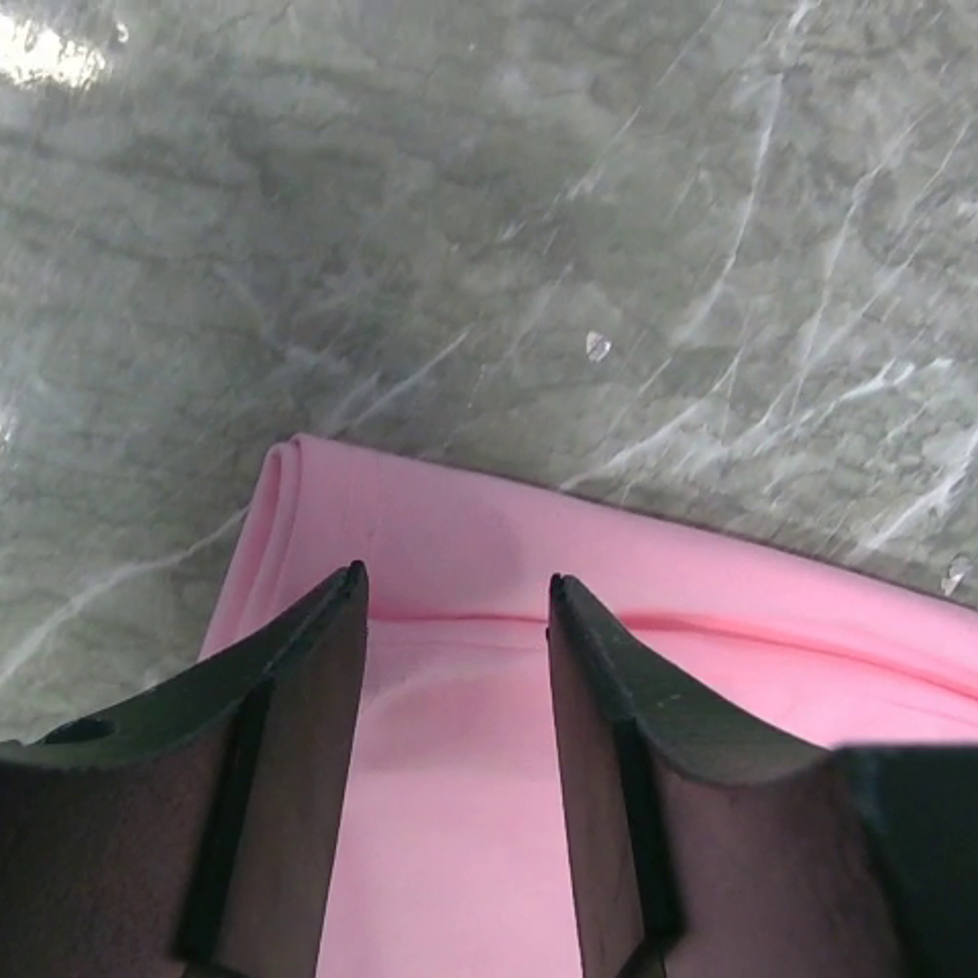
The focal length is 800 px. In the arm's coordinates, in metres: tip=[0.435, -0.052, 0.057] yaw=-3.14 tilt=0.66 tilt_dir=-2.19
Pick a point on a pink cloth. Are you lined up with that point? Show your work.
Pink cloth: pixel (453, 856)
Going straight down, the gripper lands at: (396, 519)
Error right in the image ≈ 0.019 m
Error up in the image ≈ -0.120 m
Image right, in the arm's axes = (cos(yaw), sin(yaw)) = (cos(-3.14), sin(-3.14)) = (-1.000, -0.002)
Image up, in the arm's axes = (-sin(yaw), cos(yaw)) = (0.002, -1.000)
Move = error right × image right + error up × image up = 0.019 × (-1.000, -0.002) + (-0.120) × (0.002, -1.000) = (-0.019, 0.120) m
Target = tip + move = (0.435, -0.052) + (-0.019, 0.120) = (0.416, 0.068) m
Length of the move = √((-0.019)² + 0.120²) = 0.121 m
Lined up (within 0.02 m)? 0.121 ≥ 0.02, so no
